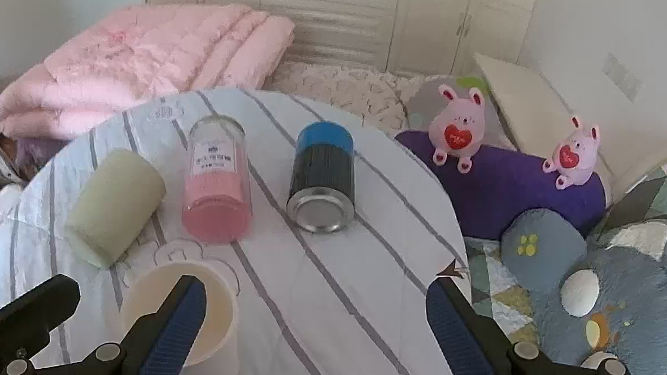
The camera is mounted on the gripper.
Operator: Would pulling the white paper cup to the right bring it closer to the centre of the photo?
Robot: yes
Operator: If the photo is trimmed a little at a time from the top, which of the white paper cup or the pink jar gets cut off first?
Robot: the pink jar
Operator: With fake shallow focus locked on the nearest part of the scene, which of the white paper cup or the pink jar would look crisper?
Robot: the white paper cup
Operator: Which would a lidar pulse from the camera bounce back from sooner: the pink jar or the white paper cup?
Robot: the white paper cup
